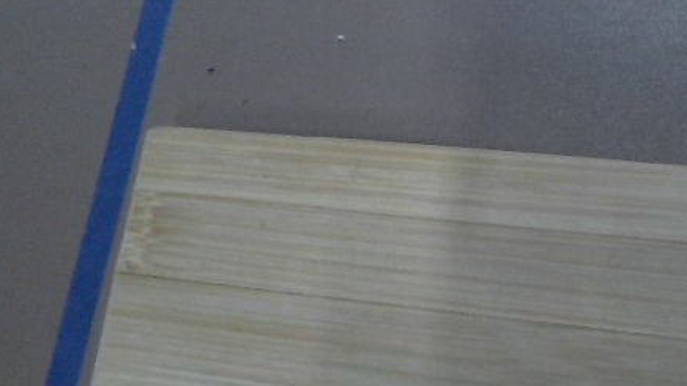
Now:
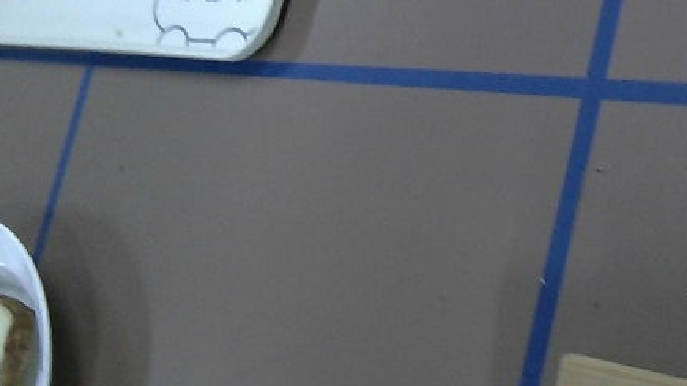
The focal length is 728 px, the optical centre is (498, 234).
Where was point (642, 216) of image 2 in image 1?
out of view
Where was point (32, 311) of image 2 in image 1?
out of view
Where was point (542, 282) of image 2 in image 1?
[134, 48]
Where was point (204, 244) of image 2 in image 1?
out of view
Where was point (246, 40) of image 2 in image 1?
out of view
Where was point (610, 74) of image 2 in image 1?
out of view
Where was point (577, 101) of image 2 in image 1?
out of view
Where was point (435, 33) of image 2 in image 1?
out of view
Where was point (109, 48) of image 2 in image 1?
out of view
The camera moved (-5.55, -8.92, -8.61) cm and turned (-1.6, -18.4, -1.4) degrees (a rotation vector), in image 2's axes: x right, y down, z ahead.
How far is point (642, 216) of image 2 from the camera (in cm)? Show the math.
Match in image 1: out of view, so can't triangulate
Depth ≈ 32.2 cm
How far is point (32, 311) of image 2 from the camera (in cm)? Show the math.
Match in image 1: out of view, so can't triangulate
Depth ≈ 46.4 cm
